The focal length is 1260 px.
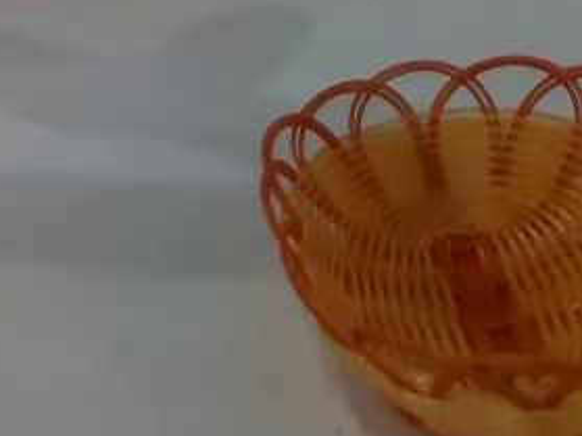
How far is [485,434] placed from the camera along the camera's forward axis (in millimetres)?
290

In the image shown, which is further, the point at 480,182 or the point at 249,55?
the point at 249,55

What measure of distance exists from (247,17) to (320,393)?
0.308m

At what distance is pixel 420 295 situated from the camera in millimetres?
367

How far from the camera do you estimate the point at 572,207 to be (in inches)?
15.11

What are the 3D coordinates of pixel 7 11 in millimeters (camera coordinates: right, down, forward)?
(-139, -101, 640)

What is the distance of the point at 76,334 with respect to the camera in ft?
1.221

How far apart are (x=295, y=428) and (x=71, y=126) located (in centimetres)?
22.4

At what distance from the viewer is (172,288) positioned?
39.1 cm

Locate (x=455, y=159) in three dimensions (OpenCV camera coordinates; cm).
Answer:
(5.3, -1.9, 40.2)

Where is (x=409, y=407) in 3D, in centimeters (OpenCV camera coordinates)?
(2.8, 4.5, 29.5)

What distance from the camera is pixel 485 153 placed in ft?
1.318

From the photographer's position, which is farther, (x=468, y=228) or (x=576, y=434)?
(x=468, y=228)

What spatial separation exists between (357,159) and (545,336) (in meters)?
0.086

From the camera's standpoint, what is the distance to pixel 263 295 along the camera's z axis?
1.261 ft

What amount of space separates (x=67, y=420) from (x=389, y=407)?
0.279 ft

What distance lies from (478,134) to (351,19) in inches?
8.15

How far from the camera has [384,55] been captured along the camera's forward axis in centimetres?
55.2

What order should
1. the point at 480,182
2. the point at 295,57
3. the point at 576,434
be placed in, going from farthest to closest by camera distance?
the point at 295,57
the point at 480,182
the point at 576,434

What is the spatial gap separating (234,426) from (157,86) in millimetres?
242

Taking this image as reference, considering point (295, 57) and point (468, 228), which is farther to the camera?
point (295, 57)

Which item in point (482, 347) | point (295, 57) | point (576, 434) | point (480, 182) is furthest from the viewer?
point (295, 57)

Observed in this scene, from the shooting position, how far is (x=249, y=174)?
45.9cm
